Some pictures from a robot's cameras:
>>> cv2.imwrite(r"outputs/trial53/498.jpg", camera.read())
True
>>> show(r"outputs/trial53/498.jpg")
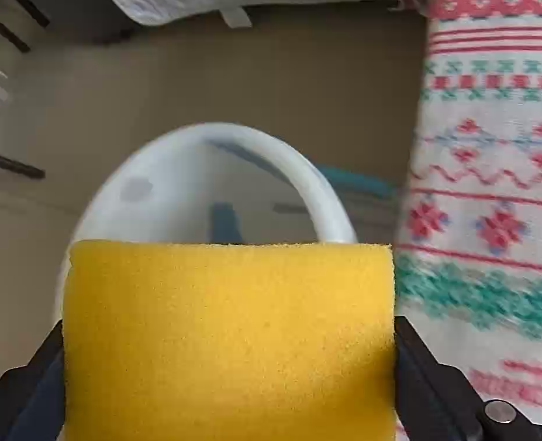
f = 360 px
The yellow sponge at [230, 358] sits 8.5 cm from the camera.
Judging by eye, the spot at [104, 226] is 22.4 cm from the camera.
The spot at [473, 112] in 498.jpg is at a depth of 11.7 cm.
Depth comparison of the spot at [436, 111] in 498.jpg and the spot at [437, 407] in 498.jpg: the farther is the spot at [436, 111] in 498.jpg.
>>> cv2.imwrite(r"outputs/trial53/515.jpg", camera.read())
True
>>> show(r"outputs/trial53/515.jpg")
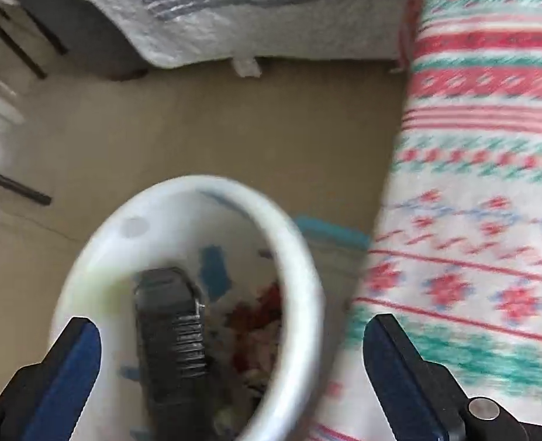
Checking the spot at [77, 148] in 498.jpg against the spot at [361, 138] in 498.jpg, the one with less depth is the spot at [361, 138] in 498.jpg.
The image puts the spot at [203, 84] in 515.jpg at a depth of 74.4 cm.
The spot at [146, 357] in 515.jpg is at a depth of 24.3 cm.
